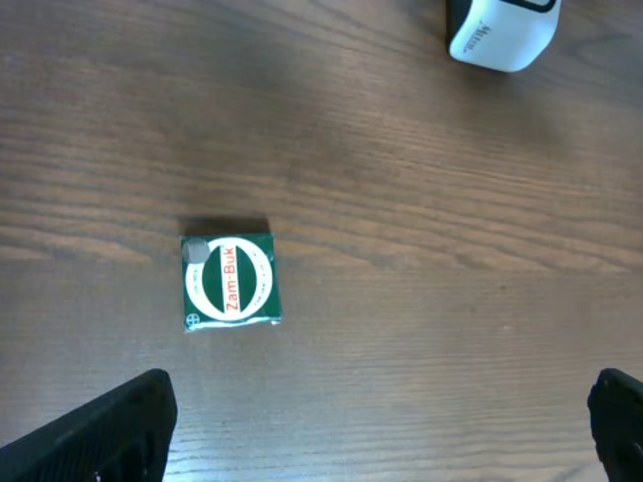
<question>What's the distance between the gripper's fingertips and the small green box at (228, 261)? Give it in centimetres. Round it.</question>
<answer>22cm</answer>
